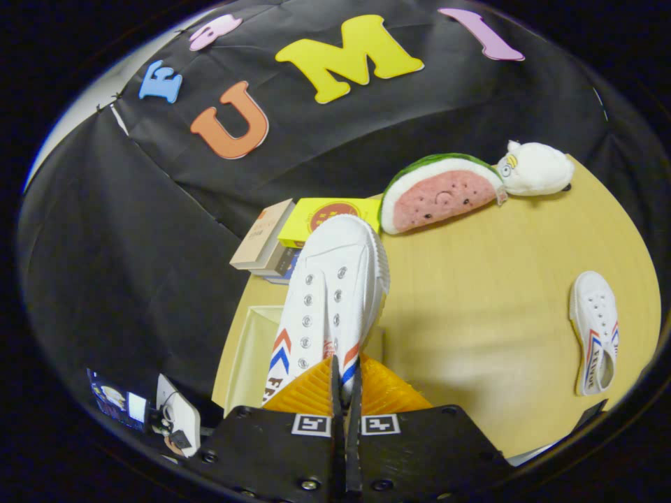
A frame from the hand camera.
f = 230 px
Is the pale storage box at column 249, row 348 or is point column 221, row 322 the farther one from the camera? point column 221, row 322
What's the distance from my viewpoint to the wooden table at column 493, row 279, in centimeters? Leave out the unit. 33.1
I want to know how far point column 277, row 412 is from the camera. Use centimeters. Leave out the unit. 6.5
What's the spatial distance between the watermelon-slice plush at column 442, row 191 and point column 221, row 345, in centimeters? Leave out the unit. 118.2
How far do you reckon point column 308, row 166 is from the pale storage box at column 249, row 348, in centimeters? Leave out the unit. 68.4
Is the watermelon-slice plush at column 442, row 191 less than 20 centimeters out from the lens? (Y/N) N.
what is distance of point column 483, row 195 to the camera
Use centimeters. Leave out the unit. 39.7
